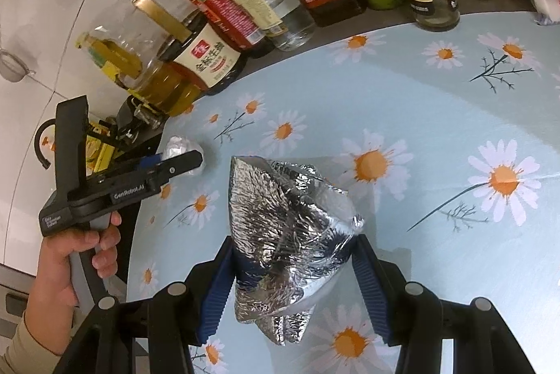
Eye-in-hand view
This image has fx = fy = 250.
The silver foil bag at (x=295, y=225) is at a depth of 9.4 centimeters.
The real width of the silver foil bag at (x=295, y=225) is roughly 4.8 centimeters.
